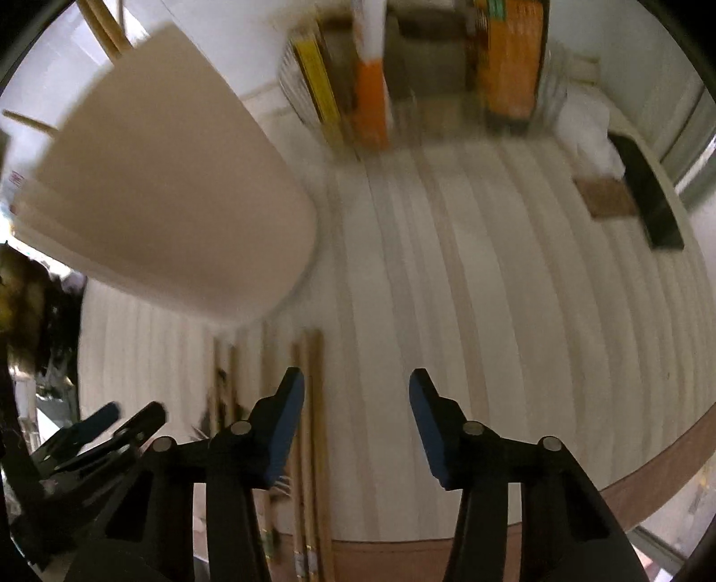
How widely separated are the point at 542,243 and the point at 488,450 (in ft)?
0.605

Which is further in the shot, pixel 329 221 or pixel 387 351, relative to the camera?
pixel 329 221

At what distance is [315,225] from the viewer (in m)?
0.223

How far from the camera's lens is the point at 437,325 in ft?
0.619

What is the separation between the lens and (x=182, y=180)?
0.096m

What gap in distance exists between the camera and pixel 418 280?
199 mm

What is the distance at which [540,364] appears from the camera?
16.3 centimetres

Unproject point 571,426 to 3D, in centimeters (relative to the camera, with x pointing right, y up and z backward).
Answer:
(16.1, -9.1, -14.5)

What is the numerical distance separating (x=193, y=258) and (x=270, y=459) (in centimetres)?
11.1

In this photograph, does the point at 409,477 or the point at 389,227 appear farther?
the point at 389,227

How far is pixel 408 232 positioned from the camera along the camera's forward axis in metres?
0.209

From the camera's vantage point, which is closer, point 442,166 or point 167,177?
point 167,177

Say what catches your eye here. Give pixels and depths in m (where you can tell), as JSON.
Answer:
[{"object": "black block", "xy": [648, 192]}, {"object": "holder", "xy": [178, 188], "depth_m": 0.096}]

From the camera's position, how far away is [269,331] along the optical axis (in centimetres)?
22.0

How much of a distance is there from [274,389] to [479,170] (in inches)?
10.07

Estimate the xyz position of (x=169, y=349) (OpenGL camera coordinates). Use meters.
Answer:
(-0.202, -0.049, -0.247)

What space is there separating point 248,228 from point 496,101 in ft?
0.753

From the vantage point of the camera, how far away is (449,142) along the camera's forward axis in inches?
8.62
